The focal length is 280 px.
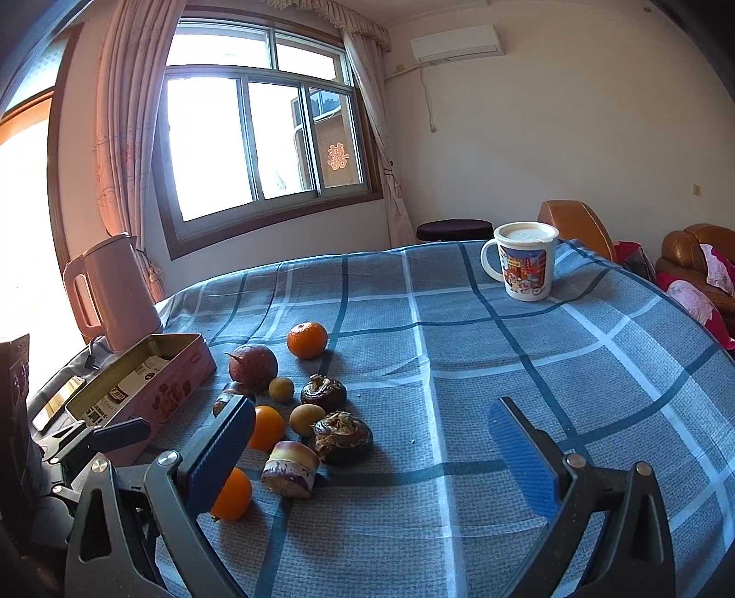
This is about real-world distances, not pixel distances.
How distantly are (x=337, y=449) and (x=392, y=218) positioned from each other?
8.052 ft

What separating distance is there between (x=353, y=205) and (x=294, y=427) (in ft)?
6.889

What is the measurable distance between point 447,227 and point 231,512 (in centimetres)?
216.4

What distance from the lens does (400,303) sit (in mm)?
419

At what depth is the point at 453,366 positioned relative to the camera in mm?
262

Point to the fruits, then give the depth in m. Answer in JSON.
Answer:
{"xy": [294, 467], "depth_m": 0.151}

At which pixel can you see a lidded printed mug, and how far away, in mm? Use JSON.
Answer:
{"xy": [526, 260], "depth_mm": 332}

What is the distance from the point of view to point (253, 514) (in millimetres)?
143

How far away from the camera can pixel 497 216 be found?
214.6 centimetres

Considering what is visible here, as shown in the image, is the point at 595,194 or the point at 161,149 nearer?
the point at 161,149

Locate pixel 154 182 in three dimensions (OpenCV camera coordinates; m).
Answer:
(-0.976, -0.605, 0.878)

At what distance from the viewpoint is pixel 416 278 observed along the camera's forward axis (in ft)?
1.491

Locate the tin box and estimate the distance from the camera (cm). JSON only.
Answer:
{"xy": [151, 396], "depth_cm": 21.9}

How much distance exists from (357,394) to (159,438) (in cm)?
21.6

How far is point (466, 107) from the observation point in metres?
1.823

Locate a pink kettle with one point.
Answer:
(110, 295)

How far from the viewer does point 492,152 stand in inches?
75.12

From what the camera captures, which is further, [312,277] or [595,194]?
[595,194]

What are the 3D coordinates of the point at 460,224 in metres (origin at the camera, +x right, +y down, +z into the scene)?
(0.700, -0.717, 2.037)

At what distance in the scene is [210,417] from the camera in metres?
0.234

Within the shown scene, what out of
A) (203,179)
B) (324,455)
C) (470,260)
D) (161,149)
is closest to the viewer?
(324,455)
